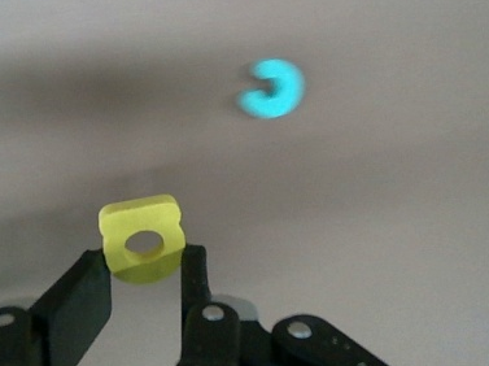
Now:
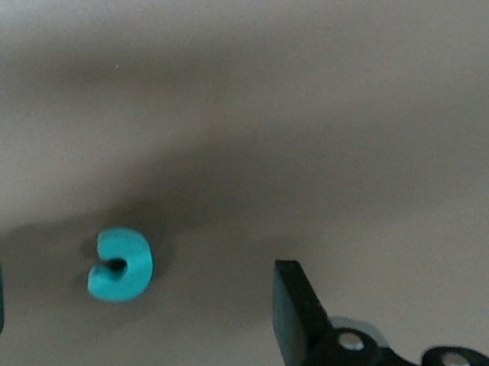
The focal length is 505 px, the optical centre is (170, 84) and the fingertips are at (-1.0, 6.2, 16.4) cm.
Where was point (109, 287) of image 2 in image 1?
[263, 103]
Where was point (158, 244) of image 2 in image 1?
[311, 72]
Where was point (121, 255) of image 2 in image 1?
[280, 75]
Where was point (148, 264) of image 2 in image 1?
[300, 88]
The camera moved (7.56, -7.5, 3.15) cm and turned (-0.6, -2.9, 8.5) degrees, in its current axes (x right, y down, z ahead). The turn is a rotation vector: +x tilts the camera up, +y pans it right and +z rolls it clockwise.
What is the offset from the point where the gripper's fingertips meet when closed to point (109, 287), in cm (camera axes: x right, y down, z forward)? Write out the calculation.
Same point in image 1: (263, 103)
Lens distortion: small
Without the rotation = (263, 103) rotated by (0.6, 2.9, -8.5) degrees = (291, 82)
Shift in y = 82 - 287 = -205 px
Pixels from centre = 82 - 84 = -2 px
Depth = (focal length * move down - pixels from centre * move ahead) / shift = (505 * (-7.5) - (-2) * 3.15) / (-205) = (-3787.5 - (-6.3)) / (-205) = -3781.2 / (-205) = 18.4 cm
Right of the camera = (x - centre x) * depth / focal length = (109 - 170) * 18.4 / 505 = -2.2 cm
Down from the camera = (y - centre y) * depth / focal length = (287 - 84) * 18.4 / 505 = 7.4 cm
Offset = (right, down, depth) - fingertips = (-2.2, 7.4, 18.4) - (-1.0, 6.2, 16.4) = (-1.2, 1.2, 2.0) cm
Would closing now pinch that exact spot? no
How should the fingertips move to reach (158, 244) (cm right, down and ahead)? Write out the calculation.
Same point in image 1: (311, 72)
Lens distortion: small
Without the rotation = (311, 72) rotated by (0.6, 2.9, -8.5) degrees = (335, 44)
Shift in y = 44 - 244 = -200 px
Pixels from centre = 44 - 84 = -40 px
Depth = (focal length * move down - pixels from centre * move ahead) / shift = (505 * (-7.5) - (-40) * 3.15) / (-200) = (-3787.5 - (-126)) / (-200) = -3661.5 / (-200) = 18.3 cm
Right of the camera = (x - centre x) * depth / focal length = (158 - 170) * 18.3 / 505 = -0.4 cm
Down from the camera = (y - centre y) * depth / focal length = (244 - 84) * 18.3 / 505 = 5.8 cm
Offset = (right, down, depth) - fingertips = (-0.4, 5.8, 18.3) - (-1.0, 6.2, 16.4) = (0.6, -0.4, 1.9) cm
Would closing now pinch that exact spot? no
